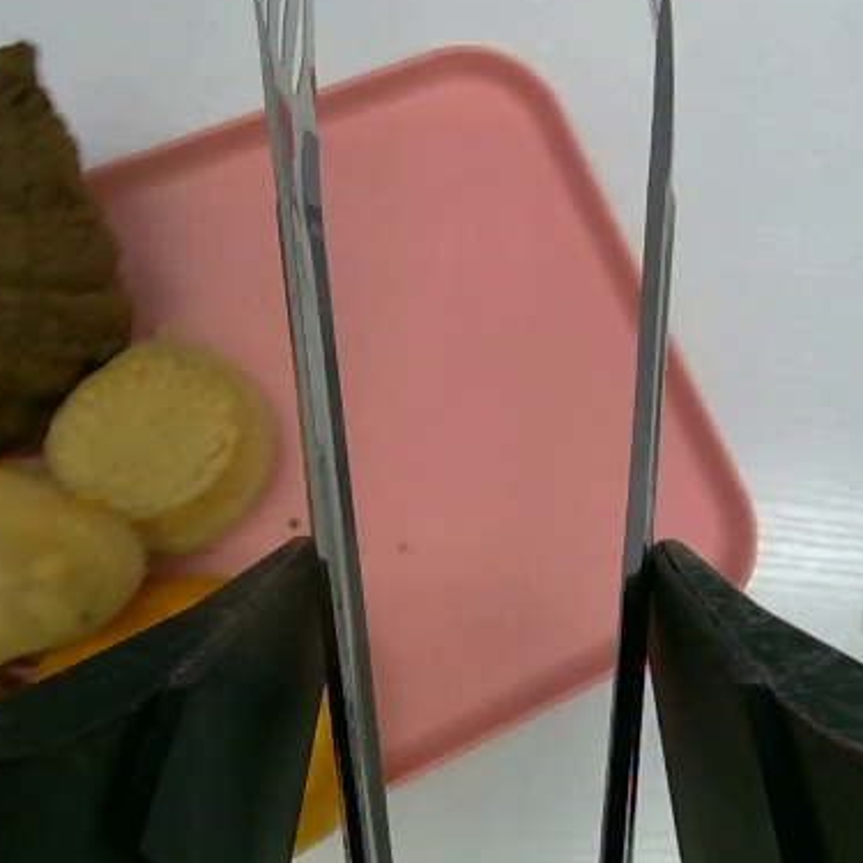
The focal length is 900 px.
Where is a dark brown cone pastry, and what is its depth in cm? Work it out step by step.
Location: (14, 238)
Opposite edges: (16, 447), (36, 68)
Size in pixels = √((36 - 16)² + (447 - 68)²) = 380 px
Real size ≈ 10.5 cm
Distance = focal length × real size / size in pixels = 900 × 10.5 / 380 = 24.9 cm
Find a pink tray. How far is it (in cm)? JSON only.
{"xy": [472, 307], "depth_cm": 31.3}
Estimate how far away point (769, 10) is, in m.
0.350
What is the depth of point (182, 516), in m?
0.255
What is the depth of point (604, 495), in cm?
31.2
